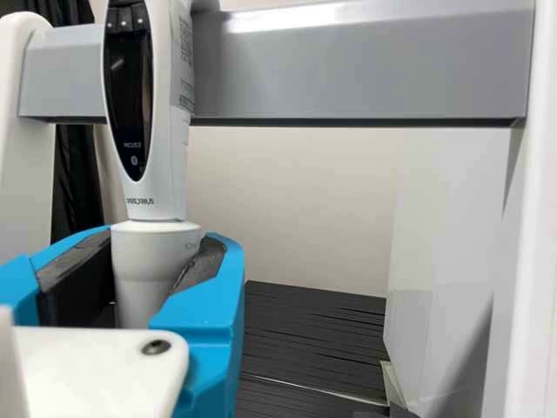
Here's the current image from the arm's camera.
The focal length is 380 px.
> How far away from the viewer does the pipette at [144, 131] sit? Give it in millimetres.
~112mm
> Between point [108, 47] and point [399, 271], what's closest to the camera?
Point [108, 47]
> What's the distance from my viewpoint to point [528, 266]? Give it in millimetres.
~128mm
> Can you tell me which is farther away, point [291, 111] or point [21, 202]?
Point [21, 202]
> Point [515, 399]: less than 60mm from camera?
No
